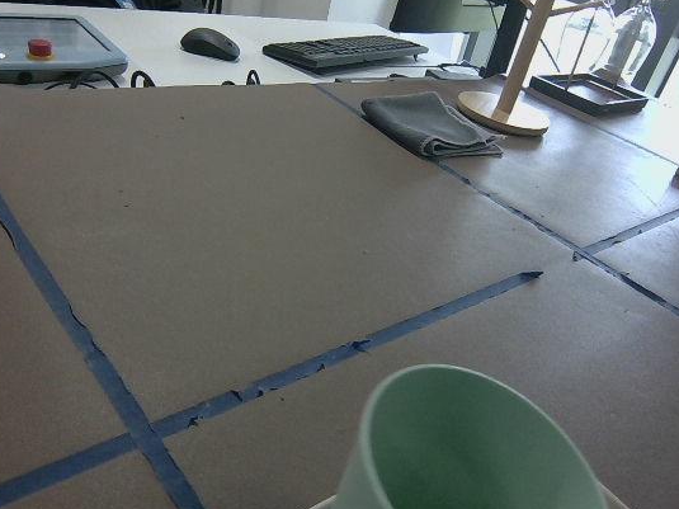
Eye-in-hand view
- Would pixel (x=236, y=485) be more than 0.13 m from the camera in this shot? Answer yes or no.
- yes
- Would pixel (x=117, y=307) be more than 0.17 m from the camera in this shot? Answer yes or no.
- yes
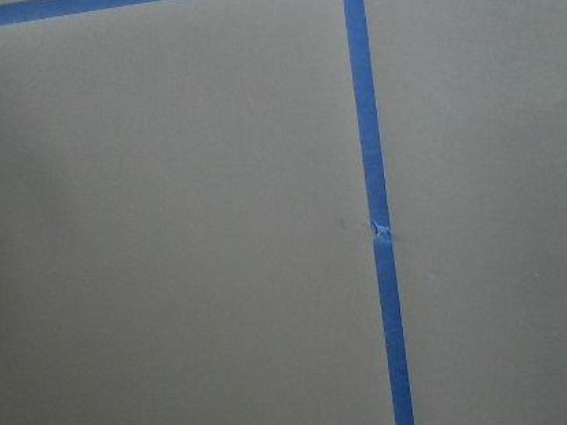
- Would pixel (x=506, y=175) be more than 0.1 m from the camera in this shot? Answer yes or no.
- yes
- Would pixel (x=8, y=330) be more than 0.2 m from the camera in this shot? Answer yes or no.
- yes
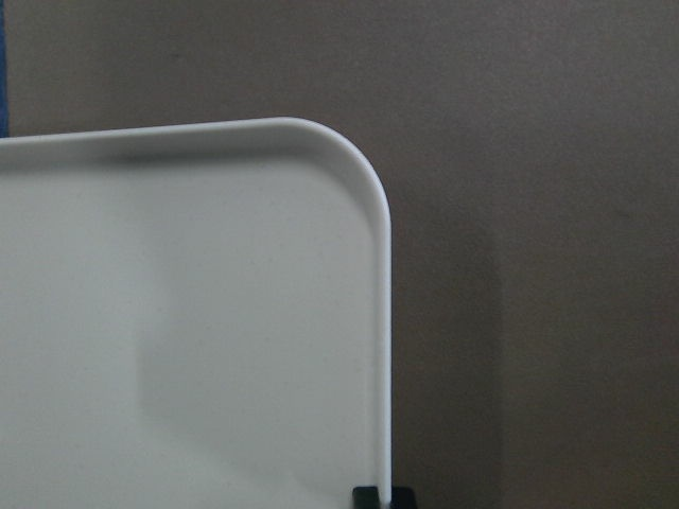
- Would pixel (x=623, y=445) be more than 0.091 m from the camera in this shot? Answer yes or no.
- yes
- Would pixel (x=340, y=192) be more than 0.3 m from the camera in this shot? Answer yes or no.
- no
